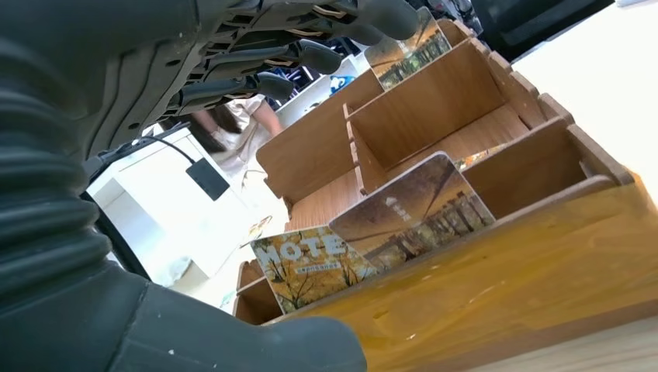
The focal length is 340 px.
Where along the depth axis is the spot at pixel x=621, y=238, counting from the camera?
4.7 in

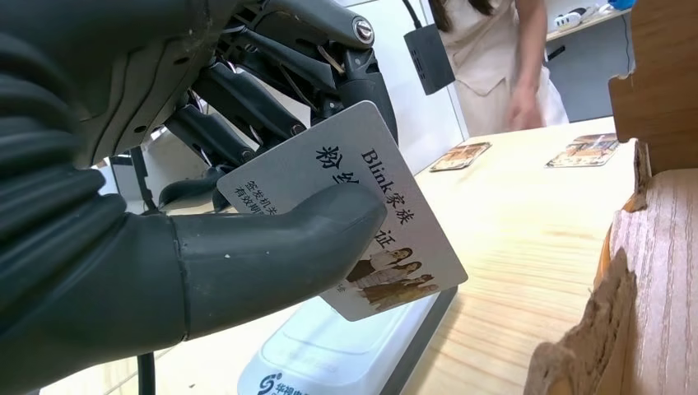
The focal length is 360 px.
Where along the depth axis is the spot at pixel x=395, y=39, counting from the camera?
18.1 in

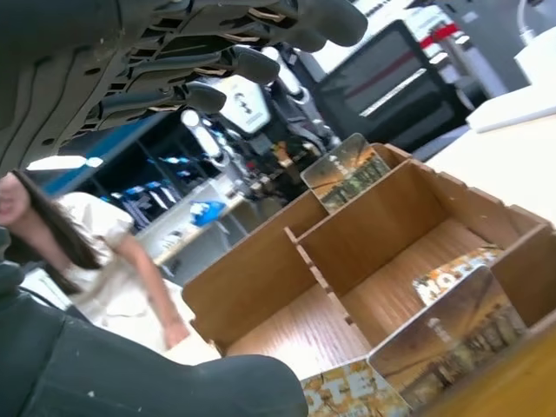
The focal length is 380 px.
Where along the depth axis is the spot at pixel x=414, y=400, counting from the camera?
6.0 in

